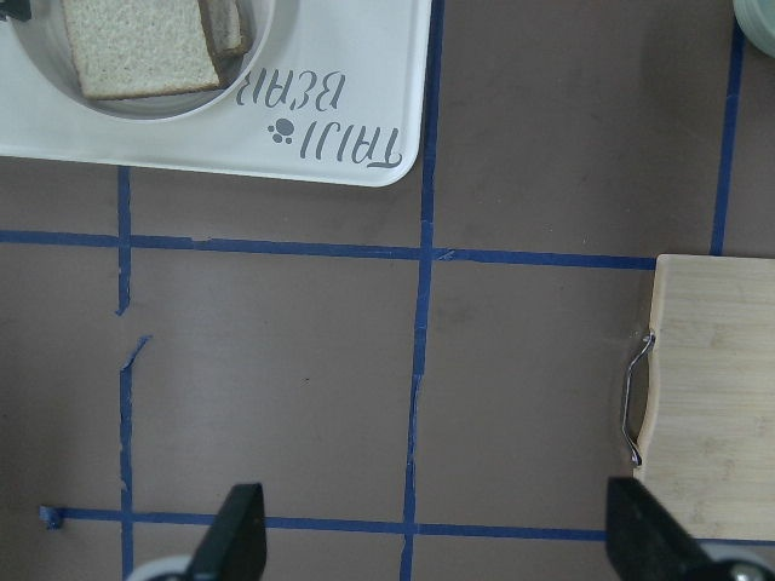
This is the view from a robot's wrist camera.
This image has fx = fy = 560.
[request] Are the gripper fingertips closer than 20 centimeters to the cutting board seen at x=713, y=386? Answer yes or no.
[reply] no
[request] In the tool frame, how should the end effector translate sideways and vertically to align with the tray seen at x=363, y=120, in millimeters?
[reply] left by 33 millimeters / up by 159 millimeters
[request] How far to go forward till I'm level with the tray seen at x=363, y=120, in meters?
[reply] 0.300 meters
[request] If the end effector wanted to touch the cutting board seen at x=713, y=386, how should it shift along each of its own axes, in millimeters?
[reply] right by 250 millimeters / down by 53 millimeters / forward by 293 millimeters
